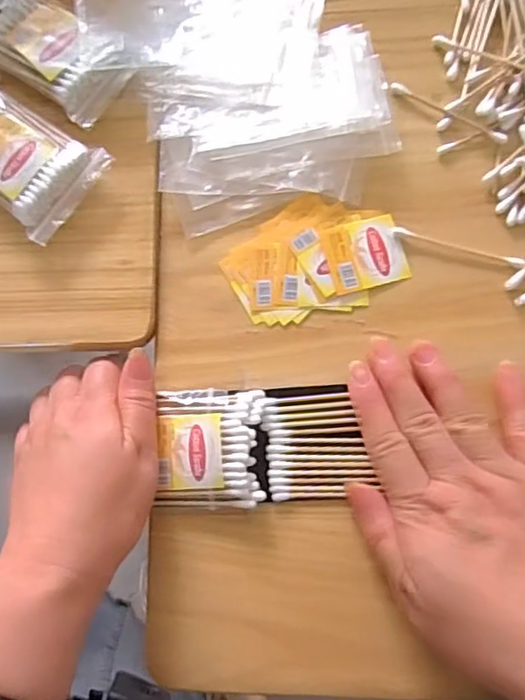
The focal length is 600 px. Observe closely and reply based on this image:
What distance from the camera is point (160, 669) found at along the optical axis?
0.979 feet

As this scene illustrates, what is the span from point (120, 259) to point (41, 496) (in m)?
0.139

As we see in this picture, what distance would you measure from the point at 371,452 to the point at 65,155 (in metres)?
0.236

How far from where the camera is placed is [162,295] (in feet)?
1.127

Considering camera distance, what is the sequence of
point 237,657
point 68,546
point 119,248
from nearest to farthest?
point 68,546 < point 237,657 < point 119,248

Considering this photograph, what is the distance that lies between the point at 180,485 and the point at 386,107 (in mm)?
239

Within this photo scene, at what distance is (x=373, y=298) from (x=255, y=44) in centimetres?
16.7

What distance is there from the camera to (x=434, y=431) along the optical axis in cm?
30.7

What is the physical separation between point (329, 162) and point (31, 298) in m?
0.187

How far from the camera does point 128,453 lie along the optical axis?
0.945 ft

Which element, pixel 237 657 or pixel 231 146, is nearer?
pixel 237 657

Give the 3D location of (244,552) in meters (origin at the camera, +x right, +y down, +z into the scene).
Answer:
(-0.010, 0.106, 0.313)

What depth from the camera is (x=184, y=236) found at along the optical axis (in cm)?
34.8

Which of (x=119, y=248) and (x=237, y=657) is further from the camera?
(x=119, y=248)

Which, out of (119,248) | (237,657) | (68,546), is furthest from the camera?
(119,248)

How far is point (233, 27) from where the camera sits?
365mm

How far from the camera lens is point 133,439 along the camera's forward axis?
0.299m

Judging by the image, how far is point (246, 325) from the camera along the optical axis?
33.9 cm

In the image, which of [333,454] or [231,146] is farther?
[231,146]

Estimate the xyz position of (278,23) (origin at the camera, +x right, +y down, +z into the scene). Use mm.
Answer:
(8, -191, 363)

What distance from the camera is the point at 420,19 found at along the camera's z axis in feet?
1.241

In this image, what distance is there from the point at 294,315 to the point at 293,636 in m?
0.170

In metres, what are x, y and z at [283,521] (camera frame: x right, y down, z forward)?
(0.010, 0.090, 0.315)
